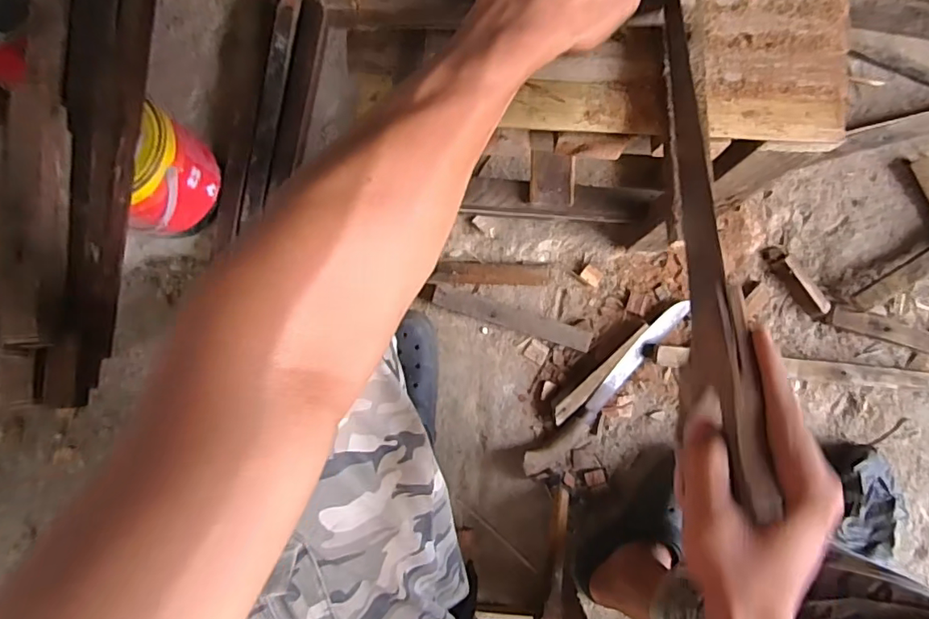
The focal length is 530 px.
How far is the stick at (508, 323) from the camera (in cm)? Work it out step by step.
Edge pixels: (422, 292), (590, 343)
Actual span ≈ 26.4 cm
Apparent span = √((590 − 422)² + (343 − 292)²) = 176 px
Distance from the camera = focal length × actual span ÷ apparent span = 530 × 26.4 ÷ 176 = 79.5 cm
